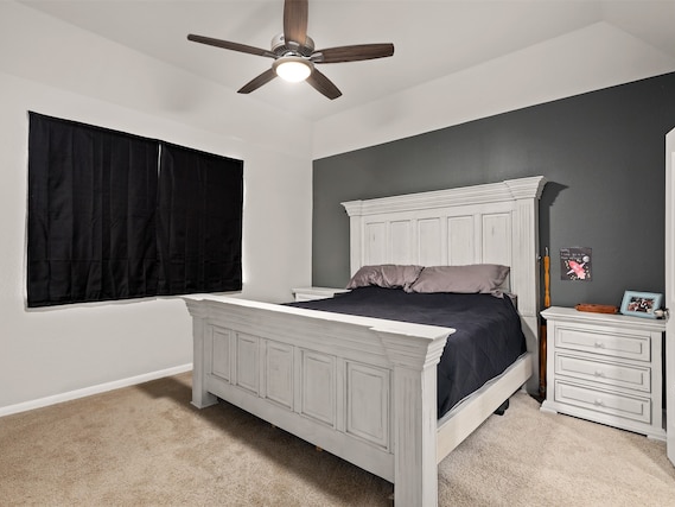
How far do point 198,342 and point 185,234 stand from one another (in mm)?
1316

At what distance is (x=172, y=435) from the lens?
7.28ft

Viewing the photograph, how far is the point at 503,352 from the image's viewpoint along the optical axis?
2.43 m

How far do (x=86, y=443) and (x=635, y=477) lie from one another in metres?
2.96

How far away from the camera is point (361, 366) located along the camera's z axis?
65.6 inches

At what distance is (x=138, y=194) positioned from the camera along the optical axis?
3219 millimetres

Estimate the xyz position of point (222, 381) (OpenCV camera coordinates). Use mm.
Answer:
(-777, 862, 2467)

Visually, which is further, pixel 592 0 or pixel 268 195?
pixel 268 195

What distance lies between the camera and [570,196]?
3.05 meters

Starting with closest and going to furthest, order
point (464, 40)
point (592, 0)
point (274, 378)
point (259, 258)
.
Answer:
point (274, 378) < point (592, 0) < point (464, 40) < point (259, 258)

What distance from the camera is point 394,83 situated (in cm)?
387

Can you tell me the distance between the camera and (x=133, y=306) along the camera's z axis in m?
3.22

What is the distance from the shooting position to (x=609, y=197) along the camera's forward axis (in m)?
2.88

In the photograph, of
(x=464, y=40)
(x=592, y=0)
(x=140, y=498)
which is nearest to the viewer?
(x=140, y=498)

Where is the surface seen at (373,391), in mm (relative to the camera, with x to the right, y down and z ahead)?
(154, 603, 1625)

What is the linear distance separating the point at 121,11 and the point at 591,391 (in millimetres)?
4243

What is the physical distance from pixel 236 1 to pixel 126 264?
2.25m

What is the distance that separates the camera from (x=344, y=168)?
4668 mm

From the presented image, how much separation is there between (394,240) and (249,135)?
2011 millimetres

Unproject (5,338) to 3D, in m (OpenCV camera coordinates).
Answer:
(-2.34, 0.60, 2.54)

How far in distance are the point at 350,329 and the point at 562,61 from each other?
2.97m

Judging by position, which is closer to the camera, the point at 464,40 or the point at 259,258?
the point at 464,40

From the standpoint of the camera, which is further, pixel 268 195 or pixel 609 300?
pixel 268 195
